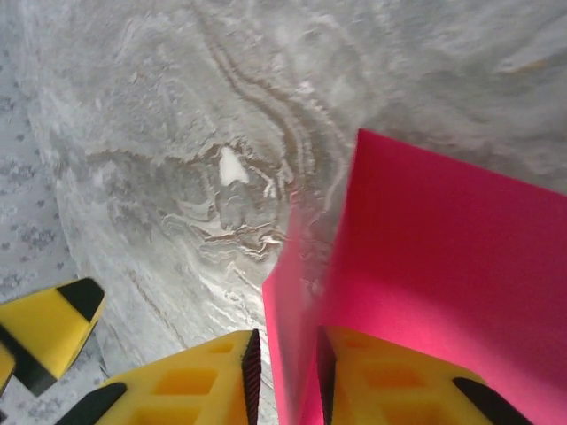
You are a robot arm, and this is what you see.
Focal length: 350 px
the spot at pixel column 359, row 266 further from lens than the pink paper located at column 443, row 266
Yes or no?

yes

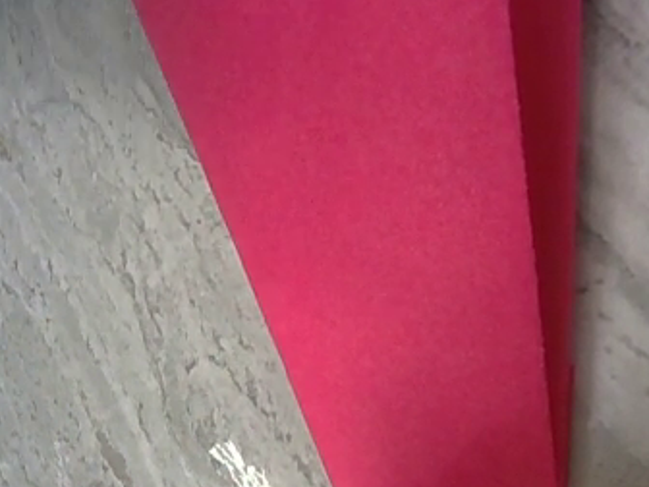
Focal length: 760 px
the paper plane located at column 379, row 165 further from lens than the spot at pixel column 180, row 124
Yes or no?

no

